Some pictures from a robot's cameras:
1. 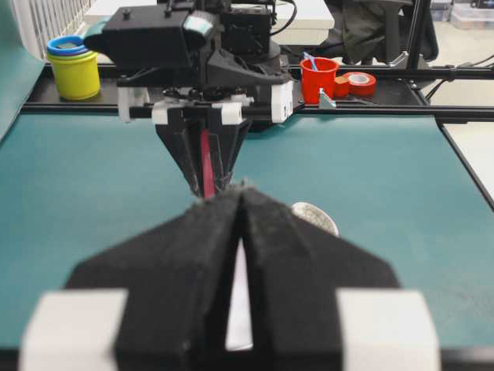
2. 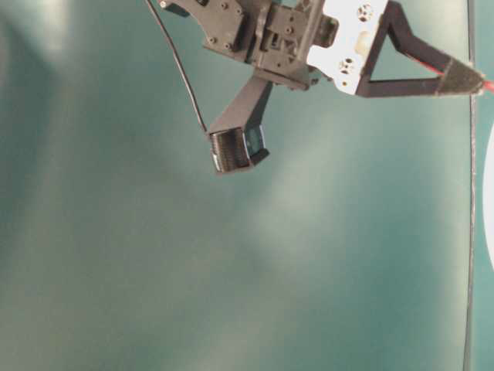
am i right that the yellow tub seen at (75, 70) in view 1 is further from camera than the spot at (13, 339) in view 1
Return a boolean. true
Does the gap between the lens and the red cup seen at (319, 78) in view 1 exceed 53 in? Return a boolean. false
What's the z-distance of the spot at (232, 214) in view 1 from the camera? 4 in
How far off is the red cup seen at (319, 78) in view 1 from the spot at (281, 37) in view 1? 17 in
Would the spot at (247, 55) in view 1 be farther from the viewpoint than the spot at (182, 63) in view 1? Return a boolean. true
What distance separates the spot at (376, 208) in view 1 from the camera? 24 in
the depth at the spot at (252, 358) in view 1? 3 in
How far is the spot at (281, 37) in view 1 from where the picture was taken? 47 in
